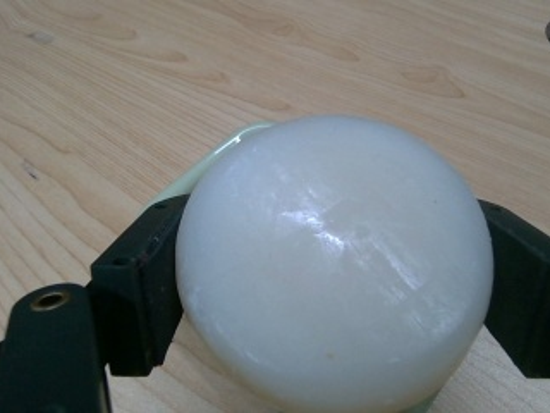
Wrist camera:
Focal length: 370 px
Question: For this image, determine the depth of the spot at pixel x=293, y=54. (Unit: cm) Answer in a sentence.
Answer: The distance from the camera to the spot at pixel x=293, y=54 is 24.1 cm.

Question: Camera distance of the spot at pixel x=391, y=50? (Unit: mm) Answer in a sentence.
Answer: The distance from the camera to the spot at pixel x=391, y=50 is 234 mm.

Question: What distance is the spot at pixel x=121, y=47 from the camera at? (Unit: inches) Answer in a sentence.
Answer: The camera sees the spot at pixel x=121, y=47 at a depth of 10.4 in.

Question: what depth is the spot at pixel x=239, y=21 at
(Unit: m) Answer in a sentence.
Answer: The spot at pixel x=239, y=21 appears at a camera distance of 0.264 m.

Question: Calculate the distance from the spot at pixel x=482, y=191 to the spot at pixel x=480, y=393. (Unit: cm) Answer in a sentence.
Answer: A straight line from the spot at pixel x=482, y=191 to the spot at pixel x=480, y=393 would be 9.0 cm long.

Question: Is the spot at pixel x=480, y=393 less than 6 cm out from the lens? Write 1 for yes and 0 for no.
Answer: 0

